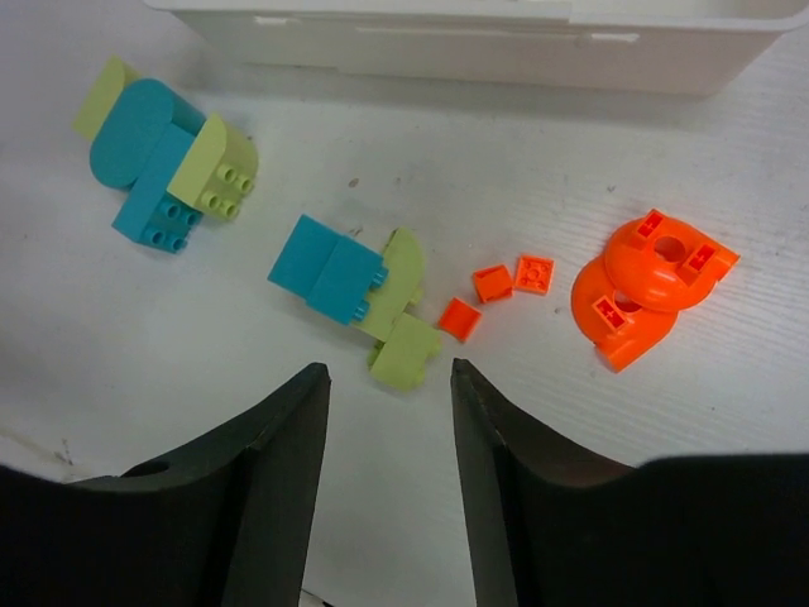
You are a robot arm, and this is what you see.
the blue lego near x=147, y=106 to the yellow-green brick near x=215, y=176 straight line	6 cm
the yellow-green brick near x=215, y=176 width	4 cm
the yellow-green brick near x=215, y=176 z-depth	25 cm
